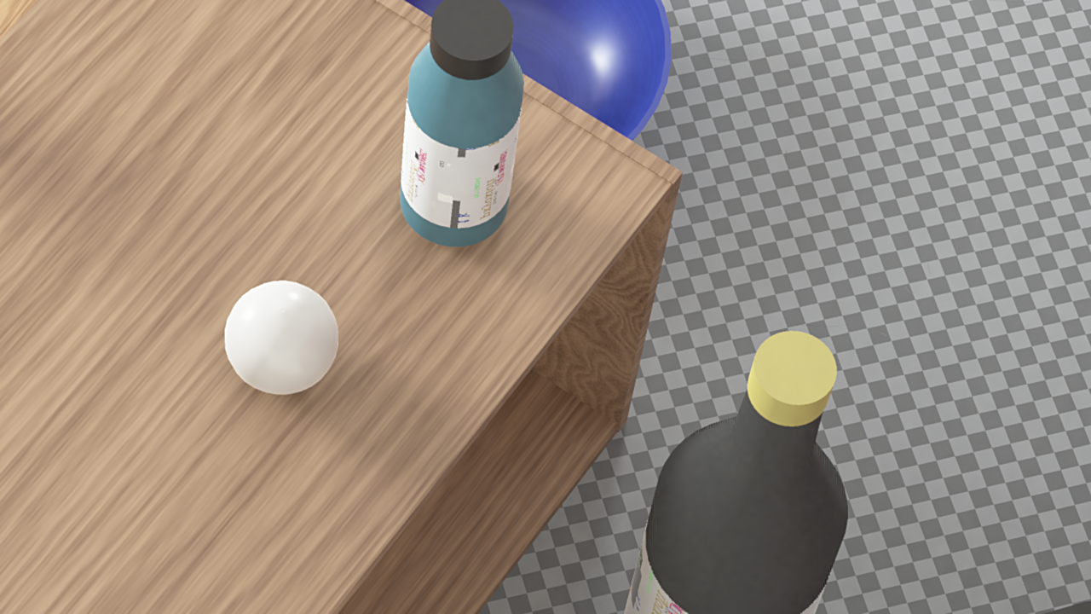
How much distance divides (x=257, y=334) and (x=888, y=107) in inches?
19.02

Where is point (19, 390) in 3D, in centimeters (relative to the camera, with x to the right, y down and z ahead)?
(-19.9, 3.2, 120.4)

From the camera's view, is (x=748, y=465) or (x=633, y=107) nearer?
(x=748, y=465)

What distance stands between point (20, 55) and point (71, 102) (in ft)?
0.100

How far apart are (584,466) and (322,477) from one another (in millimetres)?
270

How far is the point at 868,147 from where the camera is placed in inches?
61.02

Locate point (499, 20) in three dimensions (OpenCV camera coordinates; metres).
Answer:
(-0.017, -0.104, 1.155)

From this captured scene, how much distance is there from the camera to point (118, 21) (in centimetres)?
128.8

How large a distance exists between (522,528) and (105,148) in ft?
0.939

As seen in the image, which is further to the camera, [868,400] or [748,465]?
[868,400]

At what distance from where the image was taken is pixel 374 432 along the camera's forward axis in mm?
1208

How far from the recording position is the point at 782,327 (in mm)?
1498

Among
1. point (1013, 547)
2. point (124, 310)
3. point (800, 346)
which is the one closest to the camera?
point (800, 346)

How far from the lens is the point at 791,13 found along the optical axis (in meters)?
1.585

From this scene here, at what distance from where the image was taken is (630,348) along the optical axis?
4.580ft

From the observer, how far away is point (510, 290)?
48.91 inches

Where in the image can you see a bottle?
[462,124]

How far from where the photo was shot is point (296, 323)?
118.0 centimetres
